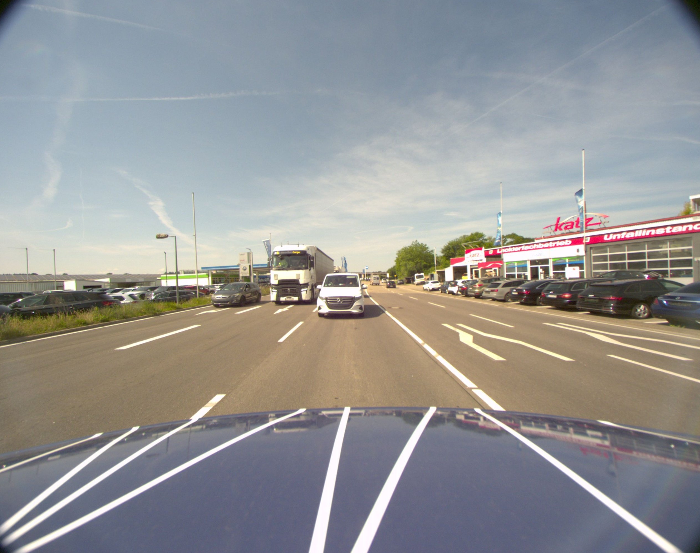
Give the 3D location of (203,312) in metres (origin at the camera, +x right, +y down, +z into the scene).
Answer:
(-8.00, 1.95, 13.68)

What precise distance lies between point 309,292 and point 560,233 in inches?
1237

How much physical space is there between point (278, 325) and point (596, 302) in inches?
490

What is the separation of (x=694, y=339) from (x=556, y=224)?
2832cm

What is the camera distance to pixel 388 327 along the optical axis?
27.2ft

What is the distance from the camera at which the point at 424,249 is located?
240 feet

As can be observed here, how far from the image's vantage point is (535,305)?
48.4ft

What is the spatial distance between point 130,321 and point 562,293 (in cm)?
1911

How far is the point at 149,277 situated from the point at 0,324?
180 ft

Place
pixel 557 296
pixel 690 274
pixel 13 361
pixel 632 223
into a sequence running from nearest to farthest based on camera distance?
pixel 13 361, pixel 557 296, pixel 690 274, pixel 632 223

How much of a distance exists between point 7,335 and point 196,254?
38.3ft

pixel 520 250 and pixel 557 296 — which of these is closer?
pixel 557 296

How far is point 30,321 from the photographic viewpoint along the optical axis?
7.76 metres

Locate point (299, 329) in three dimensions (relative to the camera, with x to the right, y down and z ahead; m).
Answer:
(-1.72, 1.80, 8.57)

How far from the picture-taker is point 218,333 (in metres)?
8.08

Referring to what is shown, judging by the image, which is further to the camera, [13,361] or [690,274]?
[690,274]

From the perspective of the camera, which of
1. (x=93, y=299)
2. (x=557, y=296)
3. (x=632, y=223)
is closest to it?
(x=93, y=299)

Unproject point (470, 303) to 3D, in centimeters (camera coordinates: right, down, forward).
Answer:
(776, 176, 1631)

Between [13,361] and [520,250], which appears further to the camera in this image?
[520,250]

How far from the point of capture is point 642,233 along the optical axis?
748 inches

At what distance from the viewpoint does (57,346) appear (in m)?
6.82

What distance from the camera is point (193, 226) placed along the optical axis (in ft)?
57.5

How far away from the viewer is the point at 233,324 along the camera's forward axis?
984cm
